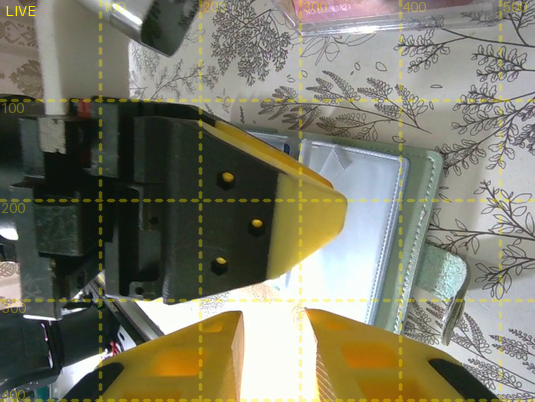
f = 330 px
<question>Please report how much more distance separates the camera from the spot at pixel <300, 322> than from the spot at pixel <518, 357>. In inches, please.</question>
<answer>around 3.2 inches</answer>
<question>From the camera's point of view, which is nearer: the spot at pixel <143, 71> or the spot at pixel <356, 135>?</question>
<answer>the spot at pixel <356, 135></answer>
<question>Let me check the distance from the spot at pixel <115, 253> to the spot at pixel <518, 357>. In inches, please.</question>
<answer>around 6.3 inches</answer>
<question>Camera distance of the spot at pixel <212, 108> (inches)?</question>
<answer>around 10.0 inches</answer>
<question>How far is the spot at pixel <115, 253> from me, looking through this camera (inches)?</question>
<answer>around 4.2 inches</answer>
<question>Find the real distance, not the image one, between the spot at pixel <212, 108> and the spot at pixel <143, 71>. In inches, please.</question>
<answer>around 5.0 inches</answer>
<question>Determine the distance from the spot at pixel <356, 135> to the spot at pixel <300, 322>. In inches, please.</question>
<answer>around 4.8 inches</answer>
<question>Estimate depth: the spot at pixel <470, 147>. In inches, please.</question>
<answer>around 5.3 inches</answer>
